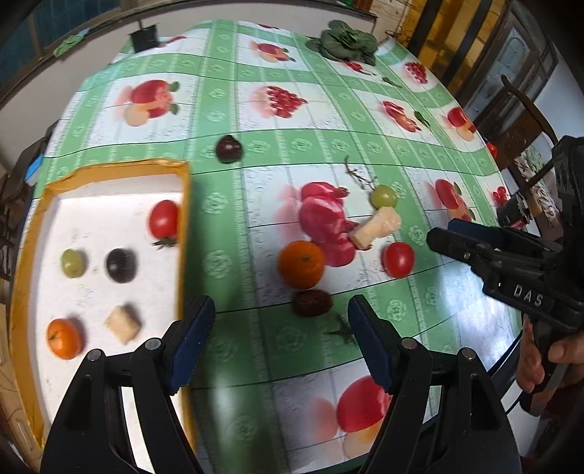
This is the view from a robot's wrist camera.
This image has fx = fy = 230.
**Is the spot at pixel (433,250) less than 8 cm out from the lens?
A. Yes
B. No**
B.

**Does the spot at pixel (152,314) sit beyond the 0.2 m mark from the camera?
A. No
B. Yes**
A.

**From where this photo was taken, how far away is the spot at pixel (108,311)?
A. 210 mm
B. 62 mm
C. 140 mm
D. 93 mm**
C.

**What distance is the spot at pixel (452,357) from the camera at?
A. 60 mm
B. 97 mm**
A.

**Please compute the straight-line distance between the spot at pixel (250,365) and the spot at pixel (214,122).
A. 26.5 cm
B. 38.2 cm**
A.

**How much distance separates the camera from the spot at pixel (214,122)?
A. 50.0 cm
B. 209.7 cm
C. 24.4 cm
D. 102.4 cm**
C.

